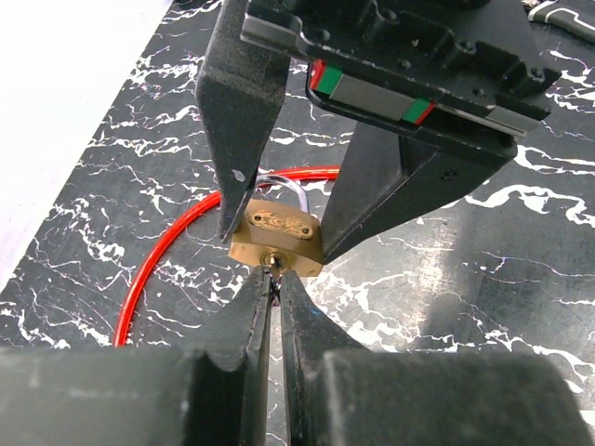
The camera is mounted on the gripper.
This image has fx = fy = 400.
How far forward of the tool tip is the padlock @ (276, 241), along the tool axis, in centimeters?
1.3 centimeters

